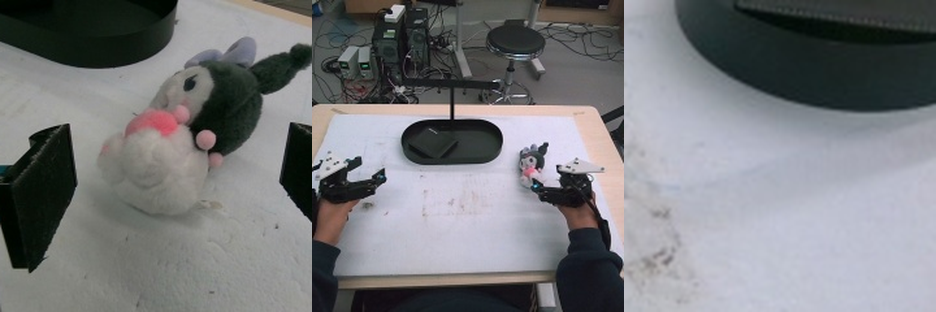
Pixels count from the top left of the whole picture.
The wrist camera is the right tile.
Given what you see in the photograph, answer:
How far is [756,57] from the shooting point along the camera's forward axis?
23.9cm

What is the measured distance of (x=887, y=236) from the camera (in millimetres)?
203

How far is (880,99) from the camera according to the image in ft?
0.786

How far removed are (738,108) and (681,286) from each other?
7.8 cm

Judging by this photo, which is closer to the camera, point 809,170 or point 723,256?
point 723,256

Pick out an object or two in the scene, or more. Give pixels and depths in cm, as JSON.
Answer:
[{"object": "black oval tray", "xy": [931, 48], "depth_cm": 22.8}]

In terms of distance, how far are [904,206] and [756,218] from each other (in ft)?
0.159

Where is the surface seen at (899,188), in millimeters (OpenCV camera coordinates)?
(40, 11, 217)

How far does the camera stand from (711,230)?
7.88 inches

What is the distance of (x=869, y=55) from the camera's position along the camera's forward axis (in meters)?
0.225

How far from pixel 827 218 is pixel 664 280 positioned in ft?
0.176

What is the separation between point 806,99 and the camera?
0.794ft

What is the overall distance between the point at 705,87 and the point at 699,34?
0.024 metres

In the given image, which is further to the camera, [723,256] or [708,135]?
[708,135]

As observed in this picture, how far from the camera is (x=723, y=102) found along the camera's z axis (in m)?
0.242

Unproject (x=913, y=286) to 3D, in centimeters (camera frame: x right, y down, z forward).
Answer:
(3.9, 3.7, 19.1)

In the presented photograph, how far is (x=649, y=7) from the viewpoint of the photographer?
284 millimetres
